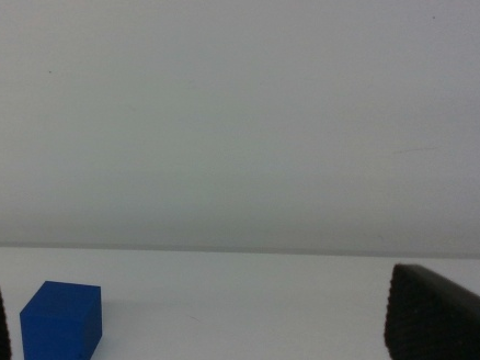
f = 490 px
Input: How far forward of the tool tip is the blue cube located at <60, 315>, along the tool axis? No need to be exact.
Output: Approx. 9 inches.
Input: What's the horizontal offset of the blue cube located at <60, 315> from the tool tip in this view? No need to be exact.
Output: Left 4 inches.
